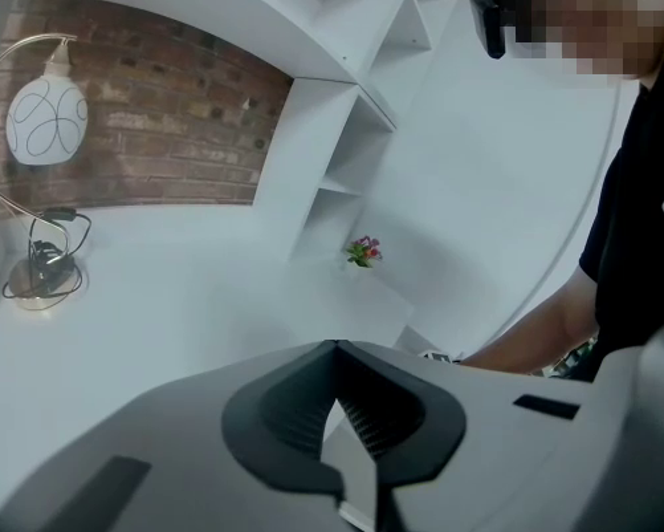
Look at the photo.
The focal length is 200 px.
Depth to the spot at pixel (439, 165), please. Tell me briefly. The distance from the camera to the spot at pixel (439, 165) is 67.6 cm.
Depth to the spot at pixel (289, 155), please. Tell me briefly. The distance from the camera to the spot at pixel (289, 155) is 49.6 cm.
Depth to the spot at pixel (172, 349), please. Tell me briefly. The distance from the camera to the spot at pixel (172, 349) is 26.7 cm.
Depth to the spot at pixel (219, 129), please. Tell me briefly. The distance from the camera to the spot at pixel (219, 129) is 46.3 cm.
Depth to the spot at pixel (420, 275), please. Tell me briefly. The distance from the camera to the spot at pixel (420, 275) is 82.8 cm.
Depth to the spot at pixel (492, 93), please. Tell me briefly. The distance from the camera to the spot at pixel (492, 93) is 47.4 cm.
